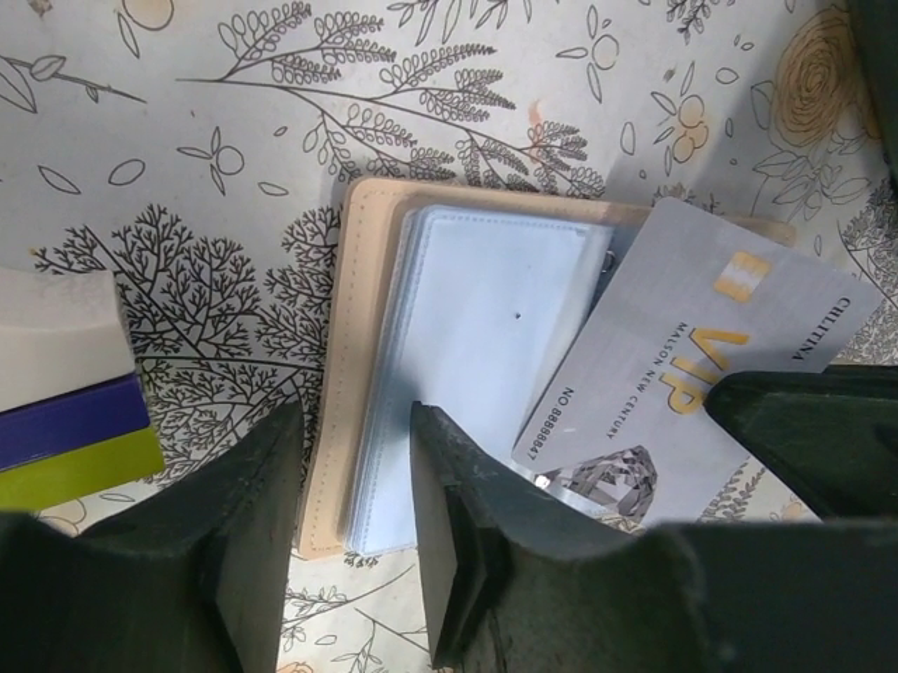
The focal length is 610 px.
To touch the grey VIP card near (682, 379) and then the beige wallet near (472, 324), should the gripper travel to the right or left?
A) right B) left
B
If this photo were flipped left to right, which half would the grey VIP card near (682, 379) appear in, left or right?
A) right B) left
B
